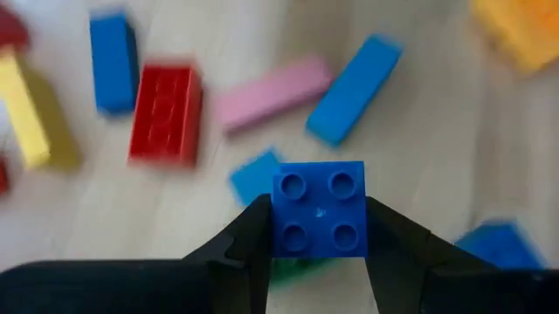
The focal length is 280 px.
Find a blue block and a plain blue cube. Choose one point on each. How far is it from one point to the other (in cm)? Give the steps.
Blue block: at (319, 216), depth ~ 9.3 cm
Plain blue cube: at (111, 31), depth ~ 18.8 cm
Difference across the image ~ 16.5 cm
Depth difference = 18.8 - 9.3 = 9.5 cm
Total distance = sqrt(difference across the image**2 + depth difference**2) = sqrt(16.5**2 + 9.5**2) = 19.0 cm
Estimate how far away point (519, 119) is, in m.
0.183
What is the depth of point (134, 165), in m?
0.181
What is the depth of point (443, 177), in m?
0.175
